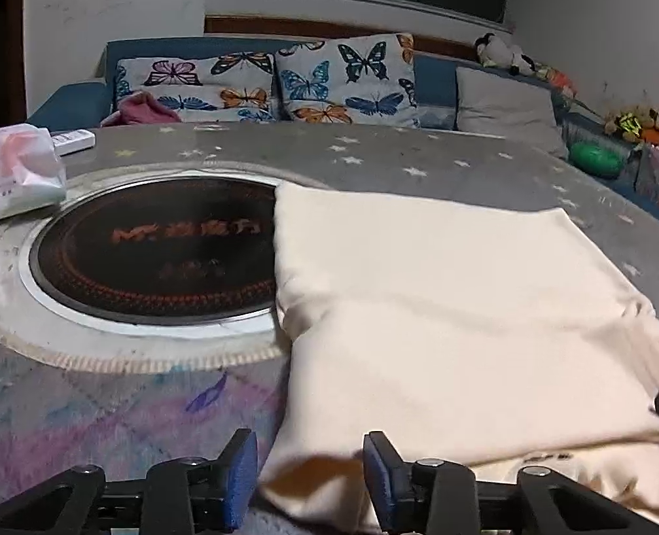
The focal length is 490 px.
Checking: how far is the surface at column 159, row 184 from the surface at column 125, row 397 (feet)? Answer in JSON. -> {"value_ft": 0.9}
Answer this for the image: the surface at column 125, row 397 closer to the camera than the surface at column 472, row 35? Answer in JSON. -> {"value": true}
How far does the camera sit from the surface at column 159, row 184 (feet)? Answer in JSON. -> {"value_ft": 1.4}
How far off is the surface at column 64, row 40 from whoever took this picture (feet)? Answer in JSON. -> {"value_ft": 5.4}
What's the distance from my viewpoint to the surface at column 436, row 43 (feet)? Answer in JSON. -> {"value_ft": 8.0}
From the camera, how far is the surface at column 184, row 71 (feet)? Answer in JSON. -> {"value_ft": 5.6}
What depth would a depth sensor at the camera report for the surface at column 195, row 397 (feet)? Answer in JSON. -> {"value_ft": 0.7}
